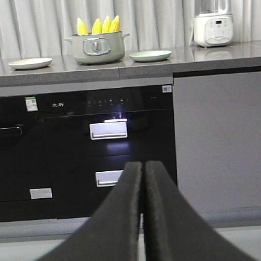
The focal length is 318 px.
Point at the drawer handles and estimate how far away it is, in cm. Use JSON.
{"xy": [108, 130], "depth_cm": 141.1}
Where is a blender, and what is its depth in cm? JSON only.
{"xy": [213, 12], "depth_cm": 174.3}
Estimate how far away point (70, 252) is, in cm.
6.3
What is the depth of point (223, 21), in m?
1.68
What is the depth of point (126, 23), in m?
1.89
